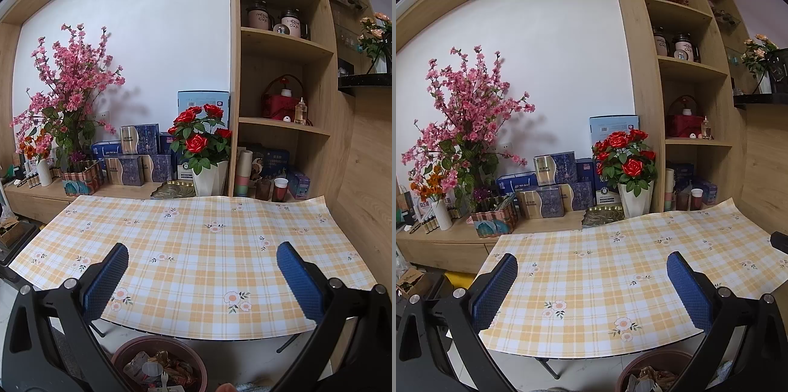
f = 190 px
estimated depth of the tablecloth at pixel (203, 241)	0.570 metres.
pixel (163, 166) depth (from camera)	0.995 metres.
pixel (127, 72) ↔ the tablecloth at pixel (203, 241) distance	1.071 metres.
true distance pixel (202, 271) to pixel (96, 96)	1.229 metres.
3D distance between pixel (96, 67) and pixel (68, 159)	0.658 metres.
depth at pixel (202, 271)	0.461 metres.
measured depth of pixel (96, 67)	0.877 metres.
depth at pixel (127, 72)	0.911 metres.
